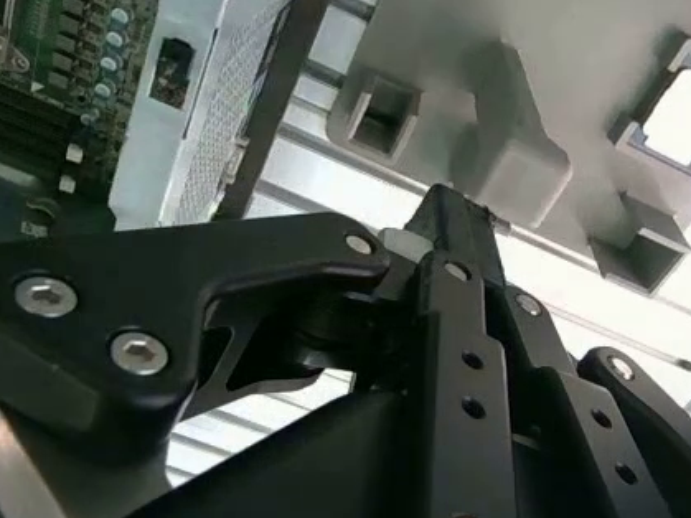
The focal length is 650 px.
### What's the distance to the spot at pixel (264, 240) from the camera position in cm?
10.3 cm, roughly.

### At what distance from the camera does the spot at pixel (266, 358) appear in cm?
11.1 cm from the camera.

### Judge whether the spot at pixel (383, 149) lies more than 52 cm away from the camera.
No

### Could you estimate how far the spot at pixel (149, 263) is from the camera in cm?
Roughly 8.8 cm.

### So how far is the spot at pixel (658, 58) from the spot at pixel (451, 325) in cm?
approx 28.9 cm

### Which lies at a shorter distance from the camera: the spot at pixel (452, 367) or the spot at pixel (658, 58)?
That would be the spot at pixel (452, 367).

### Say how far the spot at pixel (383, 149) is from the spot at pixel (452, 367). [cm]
About 25.2 cm.

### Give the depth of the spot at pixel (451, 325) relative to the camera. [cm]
It's roughly 9.9 cm from the lens.

